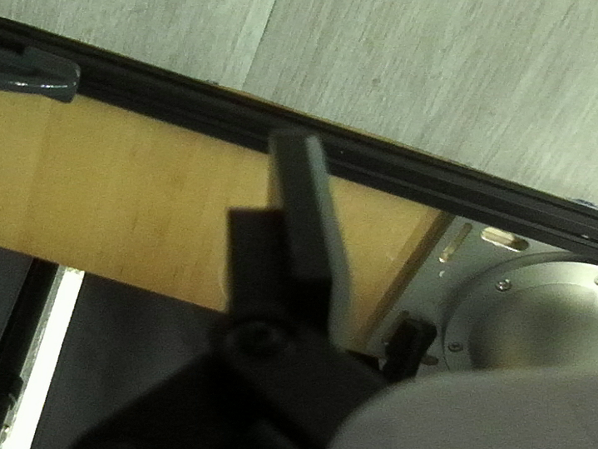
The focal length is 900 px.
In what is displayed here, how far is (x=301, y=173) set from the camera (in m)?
0.130

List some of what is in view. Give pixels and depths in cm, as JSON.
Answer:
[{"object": "round metal mount", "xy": [563, 311], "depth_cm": 51.8}]

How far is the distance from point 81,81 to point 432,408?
41.9 centimetres

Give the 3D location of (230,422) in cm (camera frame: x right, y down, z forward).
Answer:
(-0.8, 2.2, 10.3)

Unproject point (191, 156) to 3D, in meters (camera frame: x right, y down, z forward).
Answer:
(-0.063, -0.040, 0.518)

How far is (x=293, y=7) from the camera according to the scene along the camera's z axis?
0.459 metres

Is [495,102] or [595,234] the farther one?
[595,234]

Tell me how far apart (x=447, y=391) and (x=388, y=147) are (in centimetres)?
42.9

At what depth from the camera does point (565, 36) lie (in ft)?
1.539

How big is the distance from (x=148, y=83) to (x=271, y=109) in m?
0.069

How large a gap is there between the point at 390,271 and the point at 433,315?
4.2 centimetres

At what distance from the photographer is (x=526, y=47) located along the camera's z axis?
0.473 metres

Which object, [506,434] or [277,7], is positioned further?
[277,7]

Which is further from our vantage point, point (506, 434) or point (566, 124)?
point (566, 124)

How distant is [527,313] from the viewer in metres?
0.527

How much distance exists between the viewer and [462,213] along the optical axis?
1.722 feet

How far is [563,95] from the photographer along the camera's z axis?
49.0 cm

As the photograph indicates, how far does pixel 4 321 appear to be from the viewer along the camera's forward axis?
0.749m
